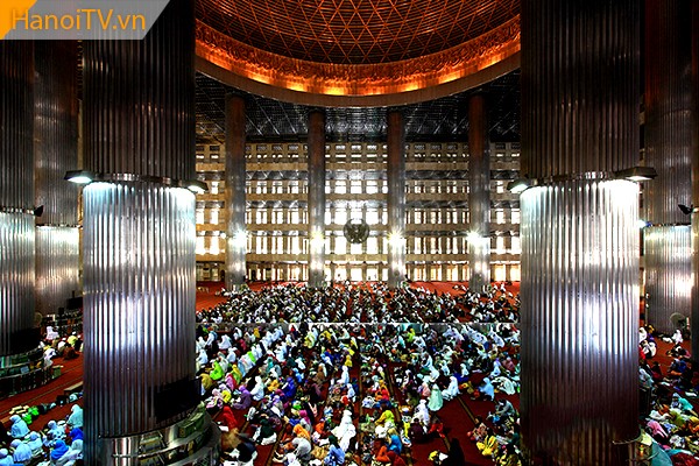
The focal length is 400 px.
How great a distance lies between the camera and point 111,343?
5273mm

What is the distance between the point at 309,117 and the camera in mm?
29141

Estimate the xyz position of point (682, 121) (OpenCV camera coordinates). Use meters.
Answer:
(11.08, -3.71, 13.35)

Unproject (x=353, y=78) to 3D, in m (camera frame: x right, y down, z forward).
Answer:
(0.30, -11.19, 29.03)

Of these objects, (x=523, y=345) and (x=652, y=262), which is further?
(x=652, y=262)

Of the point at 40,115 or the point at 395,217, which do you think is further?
the point at 395,217

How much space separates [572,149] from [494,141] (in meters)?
33.3

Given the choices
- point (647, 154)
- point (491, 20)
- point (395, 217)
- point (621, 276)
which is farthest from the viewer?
point (395, 217)

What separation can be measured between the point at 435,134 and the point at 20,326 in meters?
32.4

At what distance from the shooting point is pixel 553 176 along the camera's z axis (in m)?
5.33

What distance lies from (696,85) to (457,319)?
1041cm

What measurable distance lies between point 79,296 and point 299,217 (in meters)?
20.2

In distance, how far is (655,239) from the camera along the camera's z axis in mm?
14625

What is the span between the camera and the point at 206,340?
11.9 m

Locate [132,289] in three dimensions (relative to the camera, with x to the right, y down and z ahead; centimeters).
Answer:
(-289, 75, 533)

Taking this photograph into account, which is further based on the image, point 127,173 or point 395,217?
point 395,217

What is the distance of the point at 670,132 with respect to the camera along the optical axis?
13.7 m

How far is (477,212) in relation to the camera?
26.3 m

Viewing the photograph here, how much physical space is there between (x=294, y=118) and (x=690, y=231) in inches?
1010

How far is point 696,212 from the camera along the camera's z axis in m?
10.3

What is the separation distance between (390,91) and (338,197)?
34.9 feet

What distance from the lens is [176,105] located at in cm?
569

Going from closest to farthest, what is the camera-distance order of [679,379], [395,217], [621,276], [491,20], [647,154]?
[621,276]
[679,379]
[647,154]
[491,20]
[395,217]
